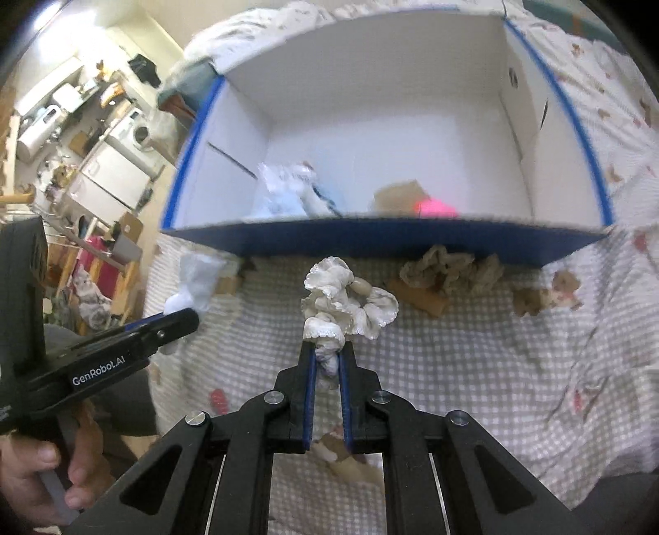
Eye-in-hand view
<question>How far is the cream scrunchie at pixel (350, 301) away from the spot at (213, 284), in m?</question>
<answer>0.110</answer>
<question>How far is the beige scrunchie at pixel (449, 268) away from the spot at (151, 382), in m?</question>
<answer>0.358</answer>
<question>How far is the spot at (497, 348) away from the spot at (295, 97), in m?</question>
<answer>0.362</answer>
<question>How far is the spot at (262, 340) away from the spot at (482, 198), in m?</question>
<answer>0.243</answer>
